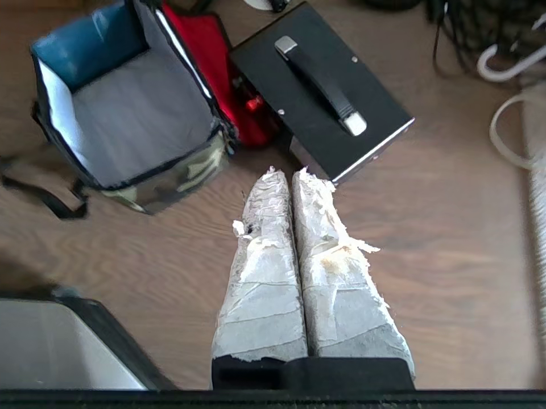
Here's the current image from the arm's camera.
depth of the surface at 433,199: 0.697 m
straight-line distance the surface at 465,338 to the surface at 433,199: 0.256 m
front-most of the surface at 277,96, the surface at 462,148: The surface at 277,96
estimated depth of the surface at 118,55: 0.680 m
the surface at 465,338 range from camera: 0.657 m
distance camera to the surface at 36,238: 0.646 m
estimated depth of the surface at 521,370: 0.655 m
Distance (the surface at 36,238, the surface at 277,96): 0.505 m
